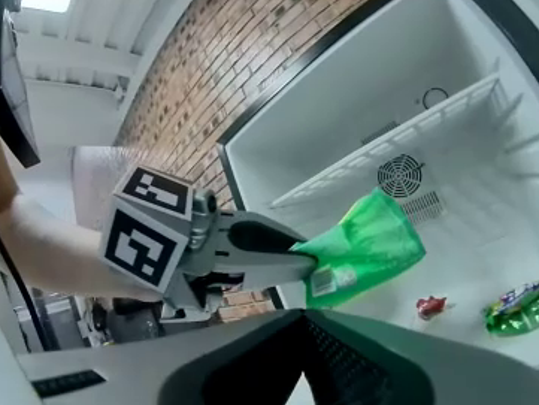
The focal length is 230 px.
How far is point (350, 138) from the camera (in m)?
0.431
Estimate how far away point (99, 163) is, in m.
2.140
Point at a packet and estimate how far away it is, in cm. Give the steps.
Pixel: (362, 245)
Edges: (307, 288), (408, 217)
Span in the image = sqrt((408 - 307)^2 + (288 - 217)^2) = 123 px
Physical span ≈ 12.1 cm
Distance = focal length * physical span / span in the image = 230 * 12.1 / 123 = 22.6 cm
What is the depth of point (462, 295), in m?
0.336
